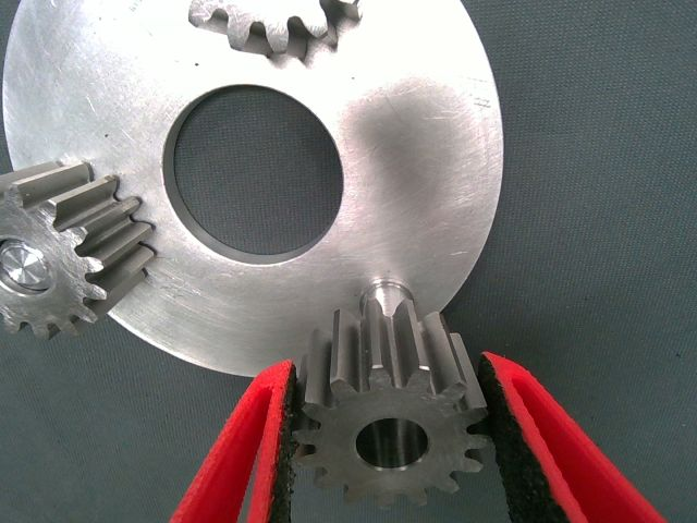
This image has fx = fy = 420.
Q: Tell me the distance from the viewpoint to the surface at (453, 270). [m] Use a full sentence.
A: Seen from the camera, the surface at (453, 270) lies at a depth of 0.126 m.
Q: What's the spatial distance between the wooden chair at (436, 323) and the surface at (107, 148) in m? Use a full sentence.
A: I can't spot any wooden chair.
Q: The surface at (166, 478) from the surface at (599, 94), distance in m? Use a full sentence.
A: The distance of the surface at (166, 478) from the surface at (599, 94) is about 0.208 m.
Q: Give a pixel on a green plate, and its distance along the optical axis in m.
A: I can't spot any green plate.
Q: Is there a flat silver disc in view? (Y/N)
A: Y
